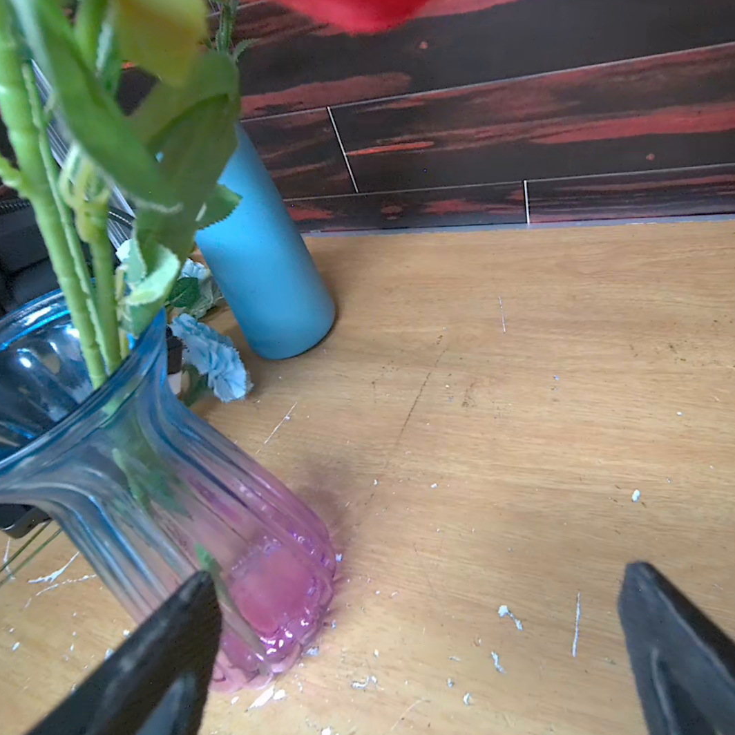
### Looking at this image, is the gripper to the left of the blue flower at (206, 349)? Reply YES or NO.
NO

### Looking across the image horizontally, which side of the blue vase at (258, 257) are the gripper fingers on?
right

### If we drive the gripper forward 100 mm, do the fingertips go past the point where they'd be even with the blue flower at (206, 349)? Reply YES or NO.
NO

